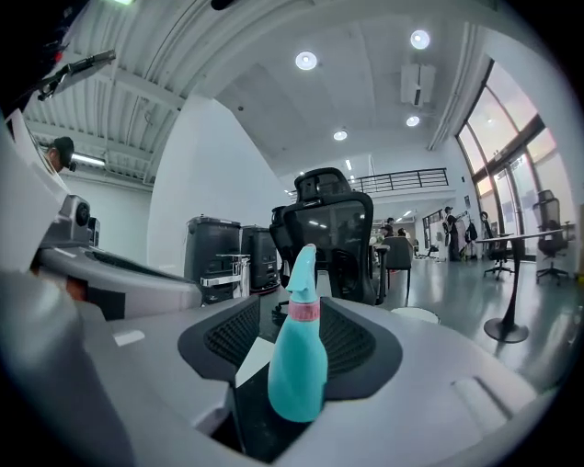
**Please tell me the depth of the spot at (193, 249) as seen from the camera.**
The spot at (193, 249) sits about 118 centimetres away.

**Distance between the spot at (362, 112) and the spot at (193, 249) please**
The distance is about 566 centimetres.

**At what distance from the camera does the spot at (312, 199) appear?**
It's about 66 centimetres away.

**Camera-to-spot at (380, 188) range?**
454 centimetres from the camera.

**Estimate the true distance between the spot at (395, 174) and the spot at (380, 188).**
That's roughly 81 centimetres.

